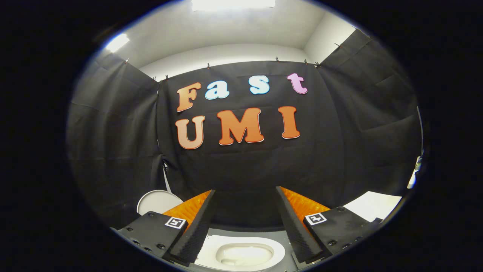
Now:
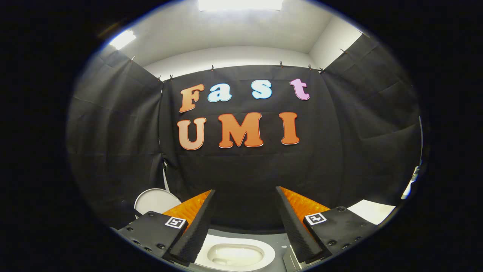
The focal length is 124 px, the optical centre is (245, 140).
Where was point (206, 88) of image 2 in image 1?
[203, 86]
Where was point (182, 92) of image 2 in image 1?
[179, 91]
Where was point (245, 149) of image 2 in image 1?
[246, 145]
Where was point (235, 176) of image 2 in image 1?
[237, 173]
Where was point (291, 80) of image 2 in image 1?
[288, 75]
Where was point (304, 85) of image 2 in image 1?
[301, 79]
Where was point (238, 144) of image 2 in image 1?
[239, 140]
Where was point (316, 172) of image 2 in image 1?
[318, 165]
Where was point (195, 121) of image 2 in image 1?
[194, 119]
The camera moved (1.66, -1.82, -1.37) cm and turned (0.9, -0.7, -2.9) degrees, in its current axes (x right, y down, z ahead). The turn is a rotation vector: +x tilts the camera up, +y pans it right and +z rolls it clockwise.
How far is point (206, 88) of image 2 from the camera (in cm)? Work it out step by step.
Match in image 1: (203, 86)
Lens distortion: too large to triangulate
Depth by eye ≈ 105.7 cm
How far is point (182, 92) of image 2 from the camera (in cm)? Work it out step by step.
Match in image 1: (179, 91)
Lens distortion: too large to triangulate
Depth by eye ≈ 106.7 cm
